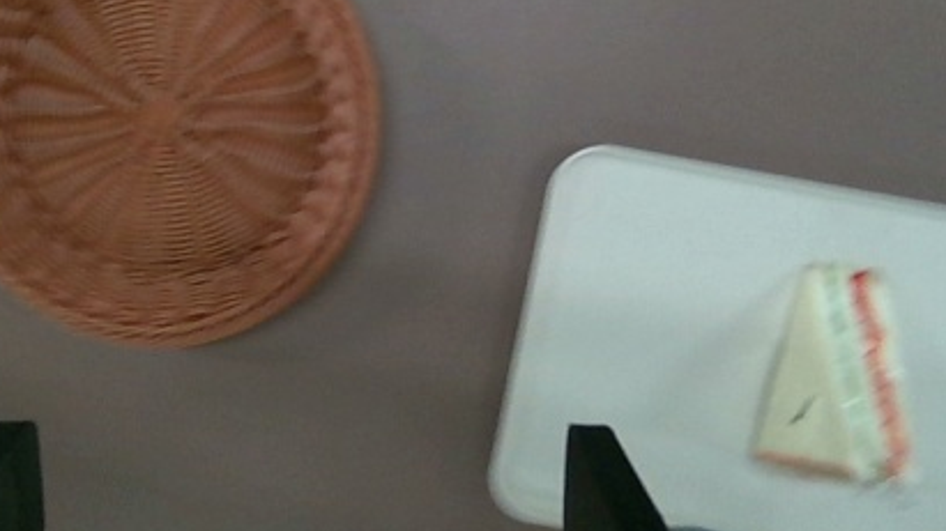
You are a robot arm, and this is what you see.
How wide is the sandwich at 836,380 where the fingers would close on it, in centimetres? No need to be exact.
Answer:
8 centimetres
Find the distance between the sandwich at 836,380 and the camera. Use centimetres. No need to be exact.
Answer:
60 centimetres
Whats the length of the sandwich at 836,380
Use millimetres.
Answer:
147 millimetres
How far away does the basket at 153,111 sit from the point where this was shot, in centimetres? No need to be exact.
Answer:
60 centimetres
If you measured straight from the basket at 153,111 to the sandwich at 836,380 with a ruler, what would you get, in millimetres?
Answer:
499 millimetres
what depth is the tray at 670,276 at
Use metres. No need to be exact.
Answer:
0.61 metres
